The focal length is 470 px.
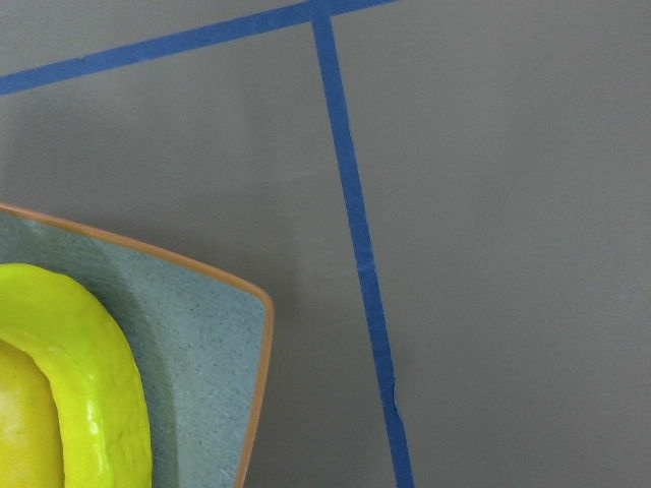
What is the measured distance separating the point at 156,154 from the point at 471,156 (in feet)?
0.567

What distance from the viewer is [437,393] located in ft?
0.879

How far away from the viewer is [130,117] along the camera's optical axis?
0.865 feet

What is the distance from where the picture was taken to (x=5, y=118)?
0.270 meters

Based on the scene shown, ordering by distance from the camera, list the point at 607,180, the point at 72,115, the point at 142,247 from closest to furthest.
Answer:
1. the point at 142,247
2. the point at 607,180
3. the point at 72,115

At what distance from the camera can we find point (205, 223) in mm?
268

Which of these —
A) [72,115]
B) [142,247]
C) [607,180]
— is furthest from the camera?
[72,115]

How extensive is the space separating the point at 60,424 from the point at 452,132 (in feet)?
0.776

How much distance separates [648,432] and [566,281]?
9.9 centimetres

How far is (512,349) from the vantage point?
0.856ft

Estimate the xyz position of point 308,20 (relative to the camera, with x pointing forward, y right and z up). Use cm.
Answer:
(24.8, -0.9, 11.8)

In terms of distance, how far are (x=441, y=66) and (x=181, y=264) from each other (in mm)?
164

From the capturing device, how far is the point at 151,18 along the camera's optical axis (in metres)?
0.255

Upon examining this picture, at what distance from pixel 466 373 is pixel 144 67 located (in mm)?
246

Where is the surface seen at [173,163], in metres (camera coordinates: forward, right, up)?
(0.265, -0.085, 0.047)

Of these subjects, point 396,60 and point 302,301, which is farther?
point 302,301

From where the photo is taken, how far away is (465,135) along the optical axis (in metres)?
0.249

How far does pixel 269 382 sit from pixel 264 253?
76 millimetres

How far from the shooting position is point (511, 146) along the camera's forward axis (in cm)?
24.7

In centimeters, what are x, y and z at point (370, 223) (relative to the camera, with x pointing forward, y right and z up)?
(25.9, 2.5, 1.3)

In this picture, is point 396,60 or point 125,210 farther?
point 125,210

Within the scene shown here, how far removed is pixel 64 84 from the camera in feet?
0.868

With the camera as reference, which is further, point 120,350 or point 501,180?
point 501,180
